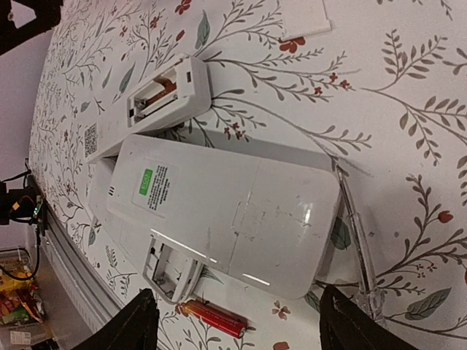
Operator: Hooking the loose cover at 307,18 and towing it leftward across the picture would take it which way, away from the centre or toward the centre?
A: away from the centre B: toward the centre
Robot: B
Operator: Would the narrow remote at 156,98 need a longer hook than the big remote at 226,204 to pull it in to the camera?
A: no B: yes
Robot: B
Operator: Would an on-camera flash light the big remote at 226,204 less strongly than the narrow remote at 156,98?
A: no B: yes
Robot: A
